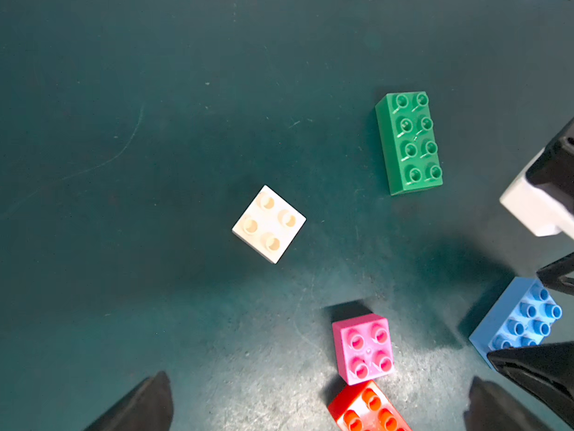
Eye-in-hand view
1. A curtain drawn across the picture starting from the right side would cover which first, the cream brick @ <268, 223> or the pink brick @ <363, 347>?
the pink brick
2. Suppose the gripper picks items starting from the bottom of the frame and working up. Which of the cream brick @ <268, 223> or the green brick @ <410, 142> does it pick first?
the cream brick
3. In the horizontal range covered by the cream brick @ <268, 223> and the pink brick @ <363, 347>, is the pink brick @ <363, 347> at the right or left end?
right
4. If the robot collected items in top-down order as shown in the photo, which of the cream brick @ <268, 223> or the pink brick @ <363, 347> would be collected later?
the pink brick
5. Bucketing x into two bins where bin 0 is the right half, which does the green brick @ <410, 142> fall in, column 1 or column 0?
column 0
